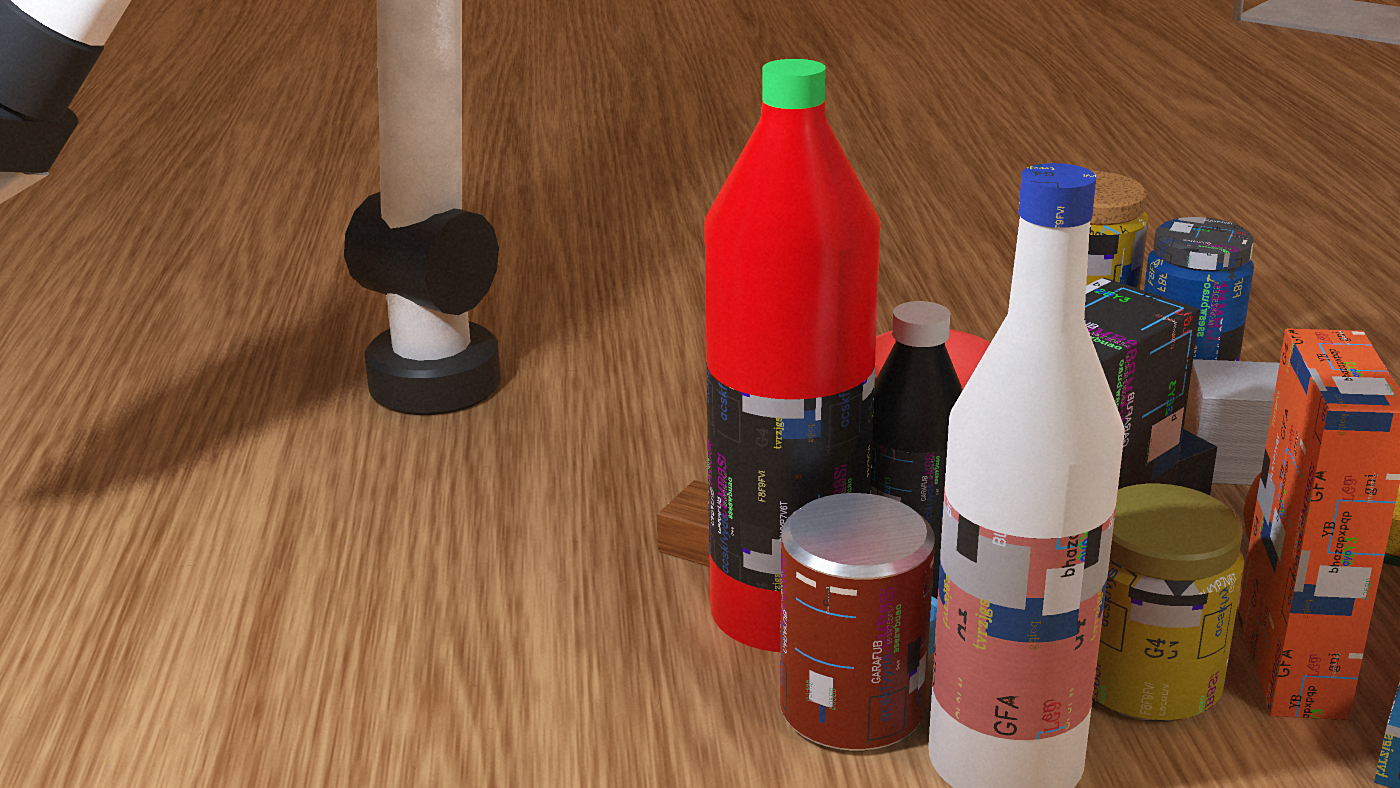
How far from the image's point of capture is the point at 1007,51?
6.330 ft

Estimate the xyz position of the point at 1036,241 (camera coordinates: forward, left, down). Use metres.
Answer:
(0.656, -0.138, -0.062)

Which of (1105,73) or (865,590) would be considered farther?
(1105,73)

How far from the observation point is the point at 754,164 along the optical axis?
0.771 m

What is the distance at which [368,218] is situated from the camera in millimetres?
1094

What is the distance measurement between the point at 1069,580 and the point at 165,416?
68.7cm

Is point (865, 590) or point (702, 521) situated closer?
point (865, 590)

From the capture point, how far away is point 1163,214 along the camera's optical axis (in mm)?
1441

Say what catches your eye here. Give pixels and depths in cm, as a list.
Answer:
- can (855, 620): 75.5 cm
- bottle (1028, 517): 68.6 cm

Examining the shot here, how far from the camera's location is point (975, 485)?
2.276 feet

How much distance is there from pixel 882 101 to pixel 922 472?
0.973 metres

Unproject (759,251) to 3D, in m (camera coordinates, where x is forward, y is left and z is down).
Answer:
(0.766, -0.028, -0.068)

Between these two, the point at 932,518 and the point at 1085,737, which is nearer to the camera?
the point at 1085,737

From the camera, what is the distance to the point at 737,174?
780 mm

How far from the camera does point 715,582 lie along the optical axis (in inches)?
34.70

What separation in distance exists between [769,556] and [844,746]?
10.9 centimetres

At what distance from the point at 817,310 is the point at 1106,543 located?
176 millimetres

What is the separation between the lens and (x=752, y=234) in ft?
2.518
